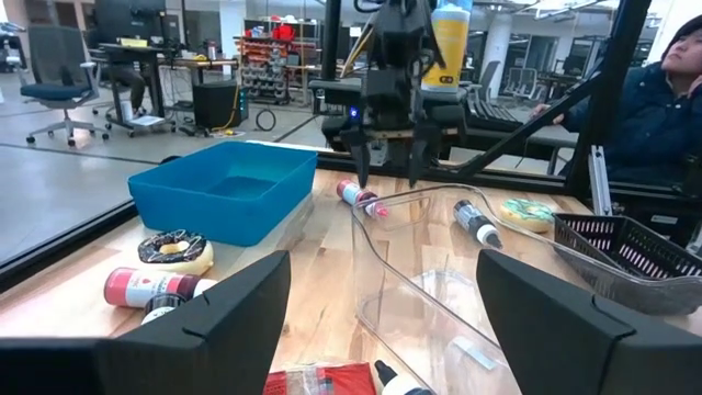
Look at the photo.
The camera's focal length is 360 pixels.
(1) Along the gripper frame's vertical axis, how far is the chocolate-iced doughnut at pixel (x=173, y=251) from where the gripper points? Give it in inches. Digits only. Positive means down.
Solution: 4.9
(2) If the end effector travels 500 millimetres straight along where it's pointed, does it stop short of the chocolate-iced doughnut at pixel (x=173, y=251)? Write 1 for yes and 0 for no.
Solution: 0
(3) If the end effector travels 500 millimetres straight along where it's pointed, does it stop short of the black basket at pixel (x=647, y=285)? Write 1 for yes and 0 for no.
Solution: 0
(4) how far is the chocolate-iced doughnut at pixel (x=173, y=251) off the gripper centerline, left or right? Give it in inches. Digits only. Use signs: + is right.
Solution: -8.0
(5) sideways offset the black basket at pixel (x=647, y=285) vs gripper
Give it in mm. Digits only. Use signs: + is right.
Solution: 284
